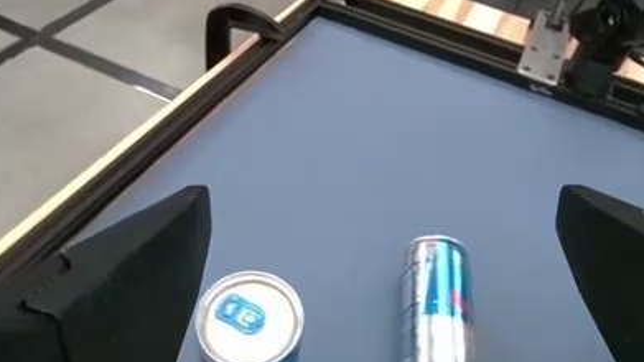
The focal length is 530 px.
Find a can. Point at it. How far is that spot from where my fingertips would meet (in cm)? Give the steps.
Where the fingertips would meet: pixel (385, 210), depth ≈ 11.0 cm
Can: pixel (252, 318), depth ≈ 25.5 cm
Ahead = object depth − fingertip depth = 25.5 − 11.0 = 14.5 cm
Right of the fingertips ≈ -5.0 cm
Down from the fingertips ≈ 7.8 cm
Straight-line distance = √(ahead² + right² + down²) = √(14.5² + (-5.0)² + 7.8²) = 17.2 cm
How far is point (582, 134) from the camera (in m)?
0.628
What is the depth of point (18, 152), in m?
1.479
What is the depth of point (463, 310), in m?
0.372
